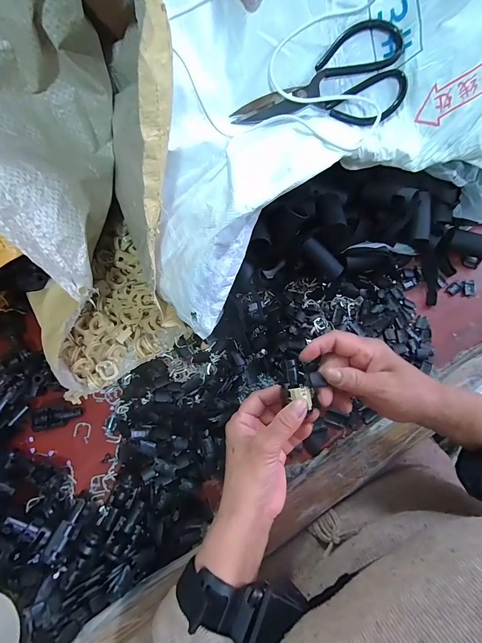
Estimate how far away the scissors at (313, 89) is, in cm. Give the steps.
Edge pixels: (237, 124), (381, 19)
Physical size across the line of sight ≈ 21.2 cm
Size in the image = √((381 - 237)² + (124 - 19)²) = 178 px
Focal length ≈ 310 px
Depth = focal length × physical size / size in the image = 310 × 21.2 / 178 = 36.9 cm
